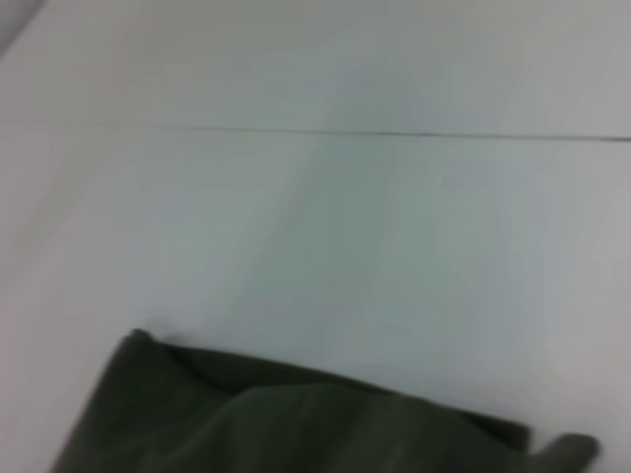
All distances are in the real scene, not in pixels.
A straight line from pixel (280, 93) to pixel (305, 382) would be 244 mm long.
Of pixel (310, 115) and pixel (510, 301), the one with the larger depth is pixel (310, 115).
The z-distance from the camera to pixel (42, 420) is 375 mm.
